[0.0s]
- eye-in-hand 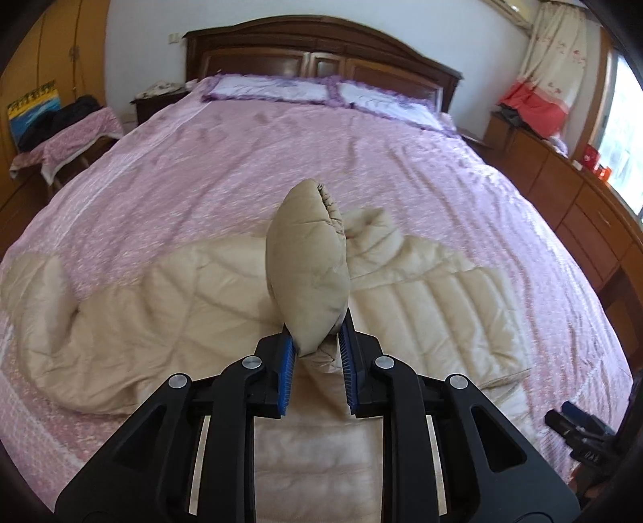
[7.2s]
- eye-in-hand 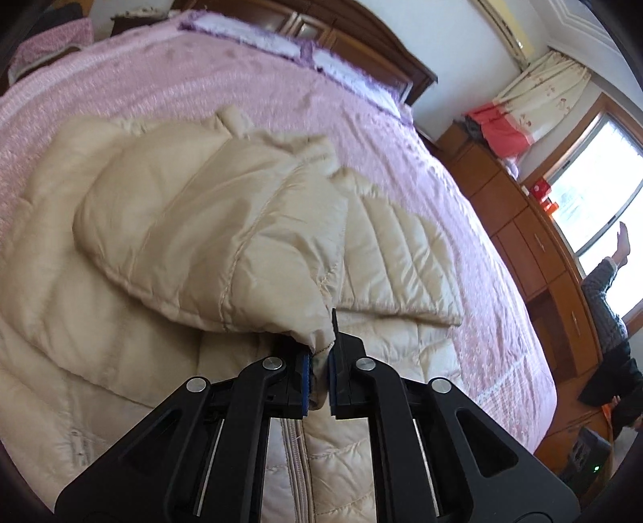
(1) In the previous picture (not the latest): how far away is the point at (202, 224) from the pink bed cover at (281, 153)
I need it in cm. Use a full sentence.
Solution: A straight line from the pink bed cover at (281, 153) to the point at (202, 224) would be 29.9 cm long.
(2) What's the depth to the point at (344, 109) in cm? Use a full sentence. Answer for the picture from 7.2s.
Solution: The point at (344, 109) sits 68.0 cm from the camera.
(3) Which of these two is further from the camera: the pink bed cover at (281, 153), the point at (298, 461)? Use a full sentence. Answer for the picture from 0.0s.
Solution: Depth comparison of the pink bed cover at (281, 153) and the point at (298, 461): the farther is the pink bed cover at (281, 153).
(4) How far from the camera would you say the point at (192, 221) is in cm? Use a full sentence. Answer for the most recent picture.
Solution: The estimated depth of the point at (192, 221) from the camera is 11.5 cm.
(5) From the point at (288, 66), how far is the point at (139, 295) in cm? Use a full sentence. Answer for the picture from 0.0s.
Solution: The distance from the point at (288, 66) to the point at (139, 295) is 166.1 cm.
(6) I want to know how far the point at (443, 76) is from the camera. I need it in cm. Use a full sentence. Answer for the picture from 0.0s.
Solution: The picture puts the point at (443, 76) at a depth of 130.7 cm.
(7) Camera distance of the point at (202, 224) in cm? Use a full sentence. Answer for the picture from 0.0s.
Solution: From where the picture was taken, the point at (202, 224) is about 33.4 cm away.
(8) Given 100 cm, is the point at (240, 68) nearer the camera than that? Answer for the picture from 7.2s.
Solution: yes
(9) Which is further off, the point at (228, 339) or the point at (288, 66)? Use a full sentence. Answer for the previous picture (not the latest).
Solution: For the point at (228, 339) versus the point at (288, 66), the deeper object is the point at (288, 66).
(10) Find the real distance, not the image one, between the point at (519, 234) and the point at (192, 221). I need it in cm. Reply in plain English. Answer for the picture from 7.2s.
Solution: Straight-line distance, the point at (519, 234) to the point at (192, 221): 180.9 cm.
